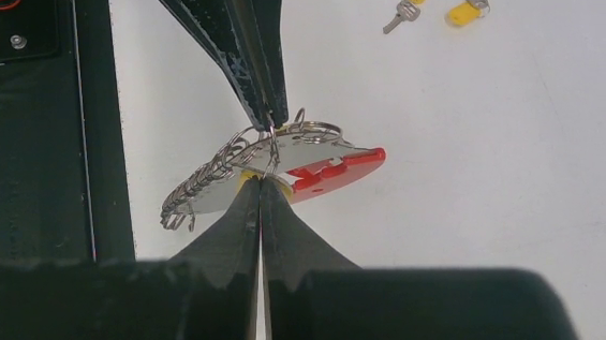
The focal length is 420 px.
<question>How much distance separates the camera from the yellow tag at column 463, row 13, in millimetres?</question>
<answer>about 459 millimeters</answer>
<question>Align with the silver key at column 407, row 10: left or right?</question>
<answer>right</answer>
<question>How far ahead of your fingertips is the red clip at column 323, row 178, counting only the way the gripper faces, in millimetres?</question>
<answer>about 39 millimeters</answer>
<question>Estimate how much forward motion is left before the fingertips draw level with the silver key at column 407, row 10. (Unit: millimetres)</question>
<answer>about 322 millimeters</answer>
<question>On which side, left or right, of the fingers is the red clip at column 323, row 178?</question>
<answer>right</answer>
